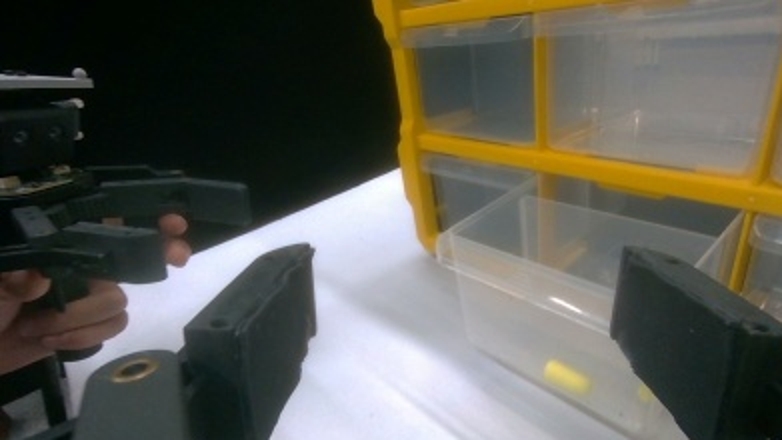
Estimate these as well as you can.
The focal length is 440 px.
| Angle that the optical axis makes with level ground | 25 degrees |
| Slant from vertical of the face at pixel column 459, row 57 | 2 degrees |
